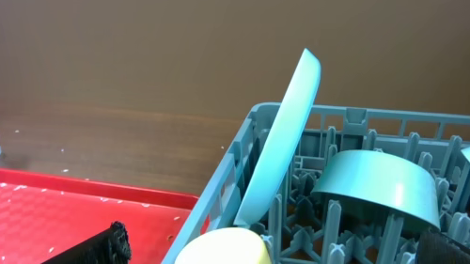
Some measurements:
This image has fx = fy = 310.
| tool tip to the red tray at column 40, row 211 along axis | 22.7 centimeters |
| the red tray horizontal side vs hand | left |
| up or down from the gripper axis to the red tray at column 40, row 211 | down |
